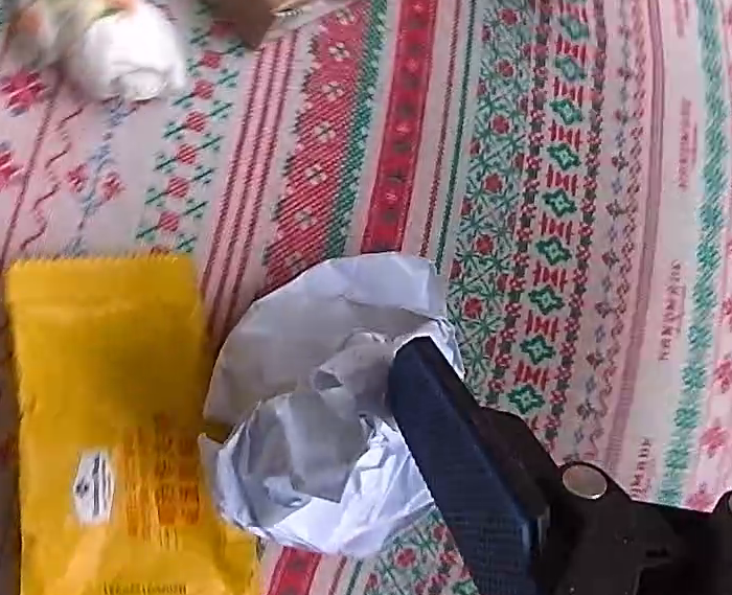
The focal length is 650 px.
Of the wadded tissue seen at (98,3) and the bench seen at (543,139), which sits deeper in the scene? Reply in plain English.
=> The bench is further.
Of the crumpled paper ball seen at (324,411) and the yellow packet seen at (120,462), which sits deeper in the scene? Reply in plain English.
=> The yellow packet is further.
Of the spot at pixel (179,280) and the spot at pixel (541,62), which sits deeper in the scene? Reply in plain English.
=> The spot at pixel (541,62) is further.
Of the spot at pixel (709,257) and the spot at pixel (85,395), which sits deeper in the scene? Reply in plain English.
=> The spot at pixel (709,257) is further.
